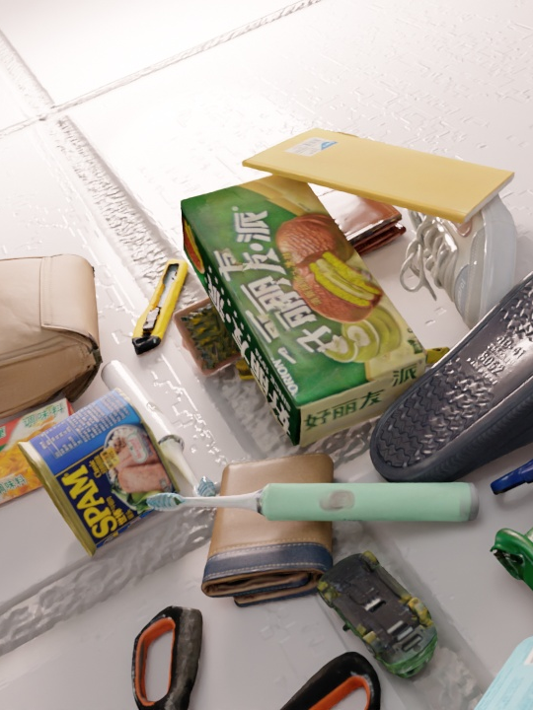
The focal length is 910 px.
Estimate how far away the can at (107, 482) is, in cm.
68.1
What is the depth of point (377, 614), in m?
0.54
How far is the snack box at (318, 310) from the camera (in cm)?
74.6
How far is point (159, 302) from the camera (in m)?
0.92
